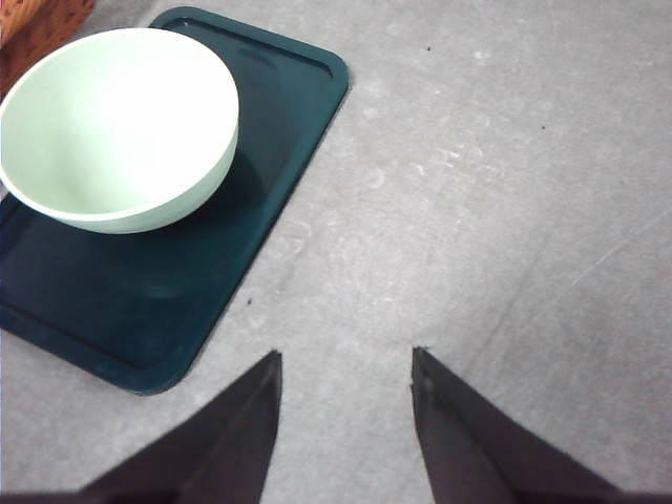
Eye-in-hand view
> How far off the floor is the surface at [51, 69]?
5.8 centimetres
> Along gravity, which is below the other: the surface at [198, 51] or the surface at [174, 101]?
The surface at [174, 101]
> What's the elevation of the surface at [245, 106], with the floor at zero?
0.0 centimetres
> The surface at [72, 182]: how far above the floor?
2.1 centimetres
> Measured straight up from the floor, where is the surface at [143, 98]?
2.7 centimetres
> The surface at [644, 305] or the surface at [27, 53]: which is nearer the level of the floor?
The surface at [644, 305]
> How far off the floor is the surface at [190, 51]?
5.8 centimetres
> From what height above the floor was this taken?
27.5 centimetres
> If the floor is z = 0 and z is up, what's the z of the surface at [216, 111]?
4.1 centimetres
